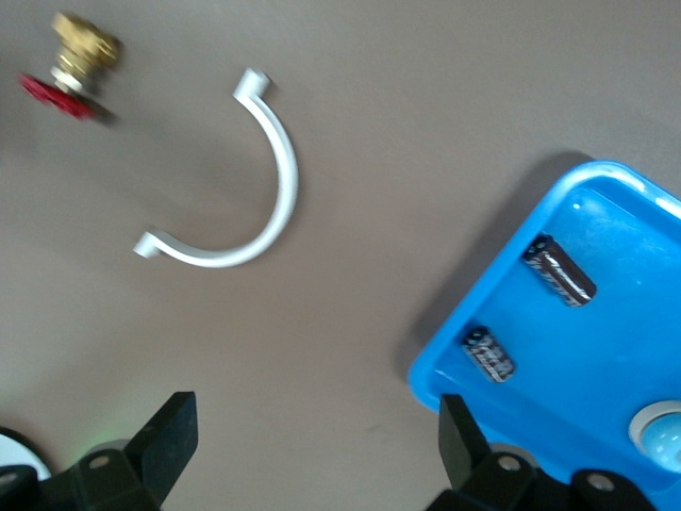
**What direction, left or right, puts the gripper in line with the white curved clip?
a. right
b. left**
b.

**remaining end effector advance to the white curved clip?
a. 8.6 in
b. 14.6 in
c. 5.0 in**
a.

